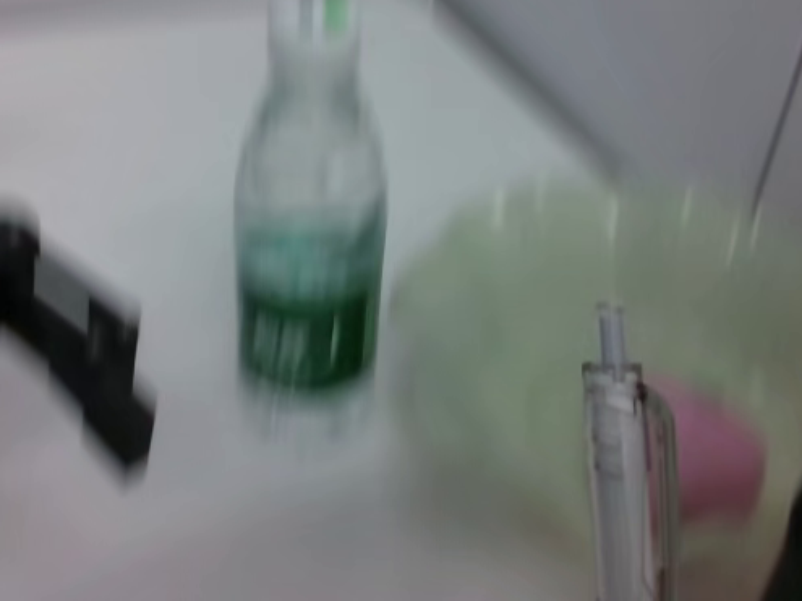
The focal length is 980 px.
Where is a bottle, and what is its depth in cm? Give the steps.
Pixel: (311, 221)
Edge pixels: (235, 206), (386, 206)
Span in pixels = 386 - 235 = 151 px
Actual span ≈ 5.7 cm
Distance from the camera = focal length × actual span / span in pixels = 980 × 5.7 / 151 = 37.0 cm
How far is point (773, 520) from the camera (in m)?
0.35
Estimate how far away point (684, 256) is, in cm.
47.8
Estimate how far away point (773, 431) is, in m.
0.42
